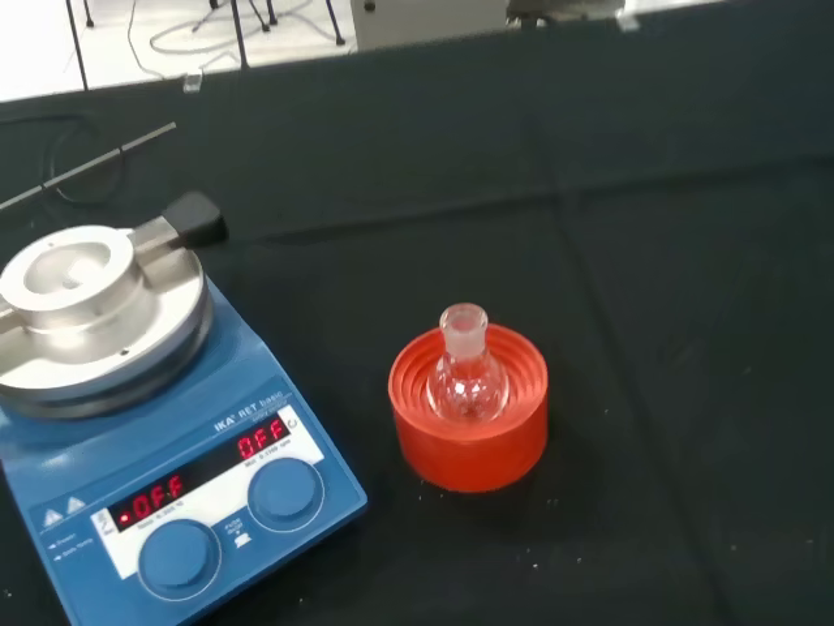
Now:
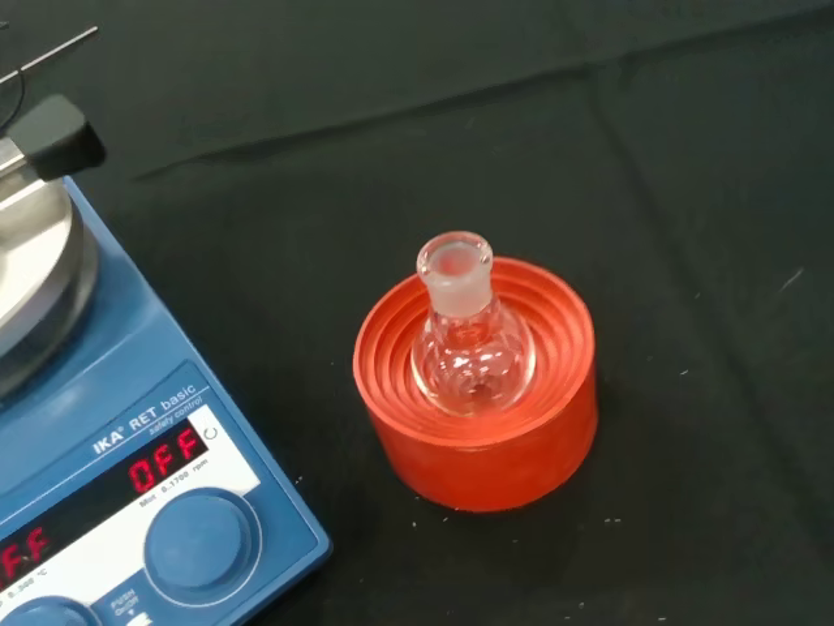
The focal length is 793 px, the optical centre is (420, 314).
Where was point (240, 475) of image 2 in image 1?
[311, 452]
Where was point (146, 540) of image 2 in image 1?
[249, 488]
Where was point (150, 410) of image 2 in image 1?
[252, 405]
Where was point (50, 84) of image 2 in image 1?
[141, 167]
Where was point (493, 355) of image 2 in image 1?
[480, 388]
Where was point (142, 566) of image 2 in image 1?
[246, 504]
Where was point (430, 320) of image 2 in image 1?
[442, 359]
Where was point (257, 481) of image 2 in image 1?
[322, 456]
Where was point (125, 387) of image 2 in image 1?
[235, 390]
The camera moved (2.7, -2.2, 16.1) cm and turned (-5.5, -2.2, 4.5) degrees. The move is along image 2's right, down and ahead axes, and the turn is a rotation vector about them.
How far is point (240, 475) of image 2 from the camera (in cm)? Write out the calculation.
Match in image 1: (311, 452)
Lens distortion: small
Without the rotation = (311, 452) rotated by (5.5, 2.2, -4.5) degrees = (351, 381)
Parallax in x = 351 - 240 = 111 px
Pixels from centre = 351 - 420 = -69 px
Depth = (focal length · move right - pixels from centre · move ahead) / parallax = (793 · 2.7 - (-69) · 16.1) / 111 = (2141.1 - (-1110.9)) / 111 = 3252 / 111 = 29.3 cm
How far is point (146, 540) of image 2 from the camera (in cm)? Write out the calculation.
Match in image 1: (249, 488)
Lens distortion: small
Without the rotation = (249, 488) rotated by (5.5, 2.2, -4.5) degrees = (294, 420)
Parallax in x = 294 - 146 = 148 px
Pixels from centre = 294 - 420 = -126 px
Depth = (focal length · move right - pixels from centre · move ahead) / parallax = (793 · 2.7 - (-126) · 16.1) / 148 = (2141.1 - (-2028.6)) / 148 = 4169.7 / 148 = 28.2 cm
